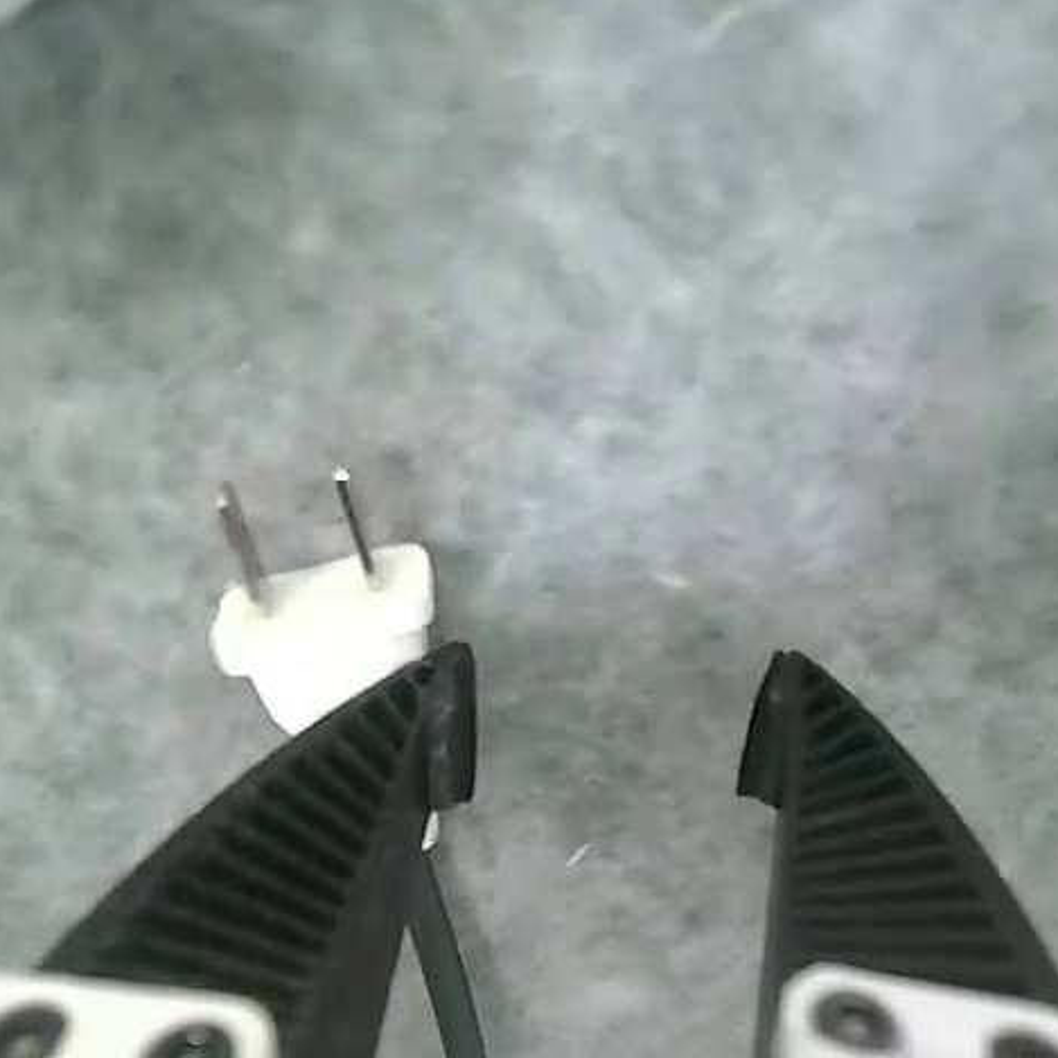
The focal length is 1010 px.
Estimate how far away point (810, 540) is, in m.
0.123
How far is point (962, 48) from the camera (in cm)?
10.6
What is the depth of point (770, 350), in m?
0.115
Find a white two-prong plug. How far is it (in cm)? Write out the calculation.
Position in the image: (312, 635)
Endpoints: (218, 614), (431, 589)
Span in pixels = √((431 - 218)² + (614 - 589)²) = 214 px
True span ≈ 2.5 cm
Depth = focal length · true span / span in pixels = 1010 · 2.5 / 214 = 11.8 cm
